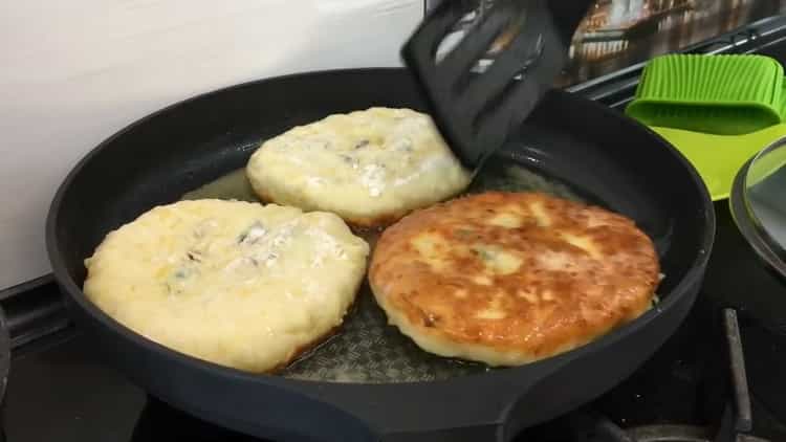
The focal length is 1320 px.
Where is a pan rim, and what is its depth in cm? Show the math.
Pixel: (291, 381)
Opposite edges: (50, 256), (695, 277)
Size in the image = sqrt((695 - 50)^2 + (277 - 256)^2) = 645 px
True size ≈ 27.3 cm
Distance = focal length * true size / size in the image = 1320 * 27.3 / 645 = 55.9 cm
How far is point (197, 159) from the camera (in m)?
0.714
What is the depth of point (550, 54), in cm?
66.0
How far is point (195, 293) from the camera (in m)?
0.601
